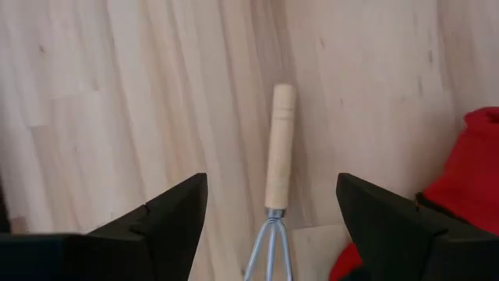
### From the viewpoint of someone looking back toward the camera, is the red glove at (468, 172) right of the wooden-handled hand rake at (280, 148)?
No

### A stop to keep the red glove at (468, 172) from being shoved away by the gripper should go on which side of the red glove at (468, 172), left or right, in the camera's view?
Right

